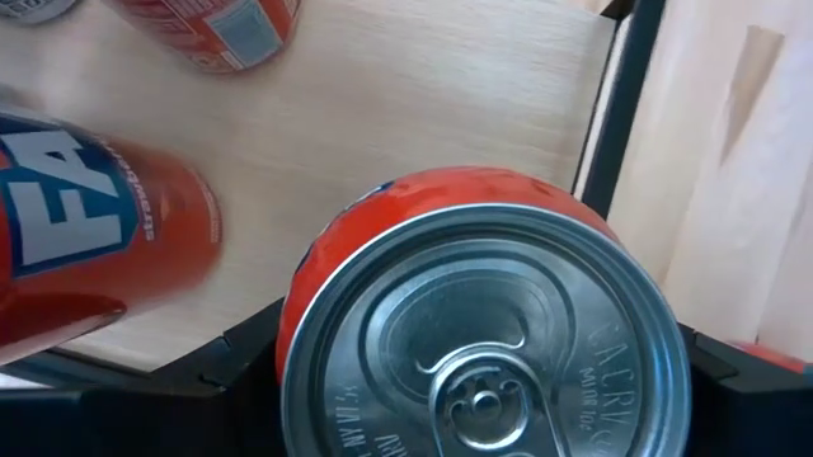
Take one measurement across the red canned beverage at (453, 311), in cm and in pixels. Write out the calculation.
True size ≈ 6.4 cm
Edge pixels: (282, 312), (669, 311)
Size in pixels = √((669 − 282)² + (312 − 311)²) = 387 px
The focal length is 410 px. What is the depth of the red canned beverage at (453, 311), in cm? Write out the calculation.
Distance from the camera = focal length × true size / size in pixels = 410 × 6.4 / 387 = 6.8 cm
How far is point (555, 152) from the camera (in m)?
0.182
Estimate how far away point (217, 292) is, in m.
0.177
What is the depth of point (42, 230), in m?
0.080
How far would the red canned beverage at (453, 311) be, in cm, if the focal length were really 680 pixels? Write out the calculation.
Distance from the camera = focal length × true size / size in pixels = 680 × 6.4 / 387 = 11.2 cm
